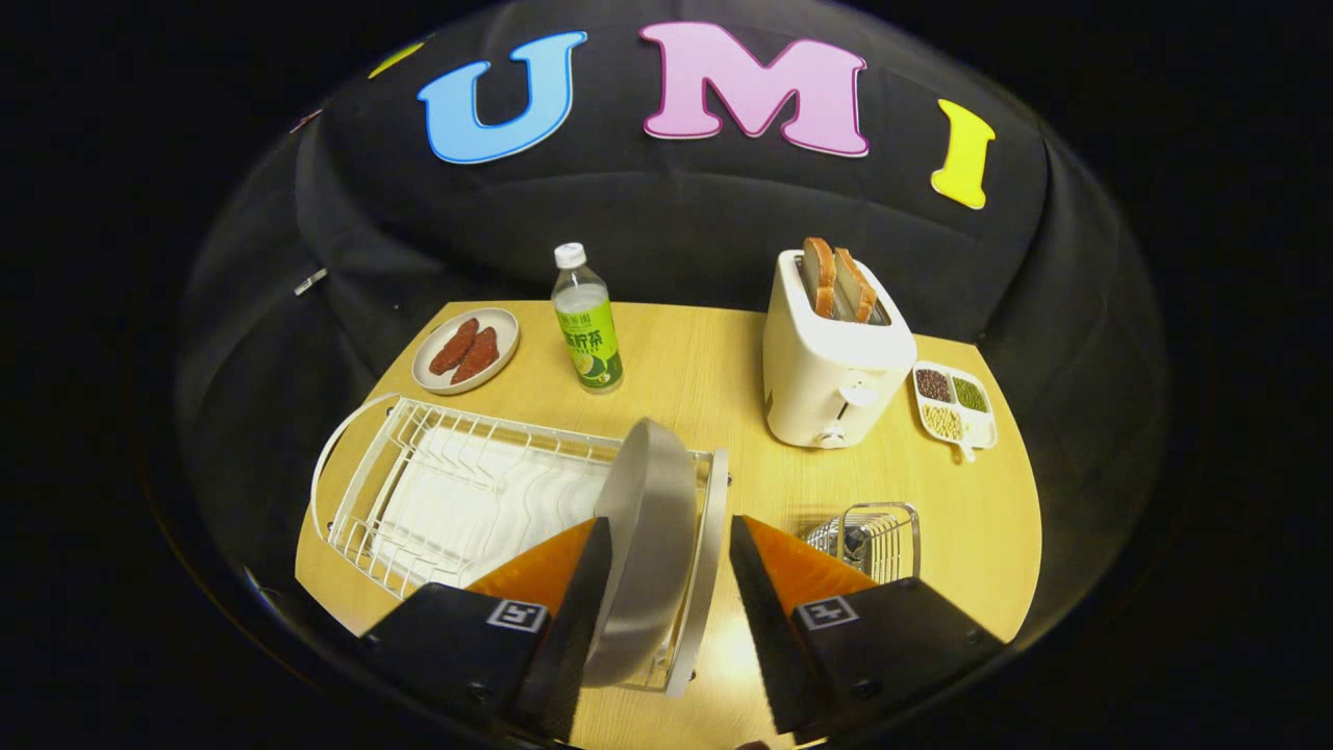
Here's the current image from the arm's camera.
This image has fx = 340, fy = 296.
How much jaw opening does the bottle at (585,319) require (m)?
0.055 m.

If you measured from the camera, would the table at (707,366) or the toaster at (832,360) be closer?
The toaster.

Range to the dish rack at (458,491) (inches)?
12.2 in.

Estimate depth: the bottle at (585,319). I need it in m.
0.324 m.

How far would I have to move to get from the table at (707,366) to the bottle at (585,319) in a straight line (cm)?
19.4 cm.

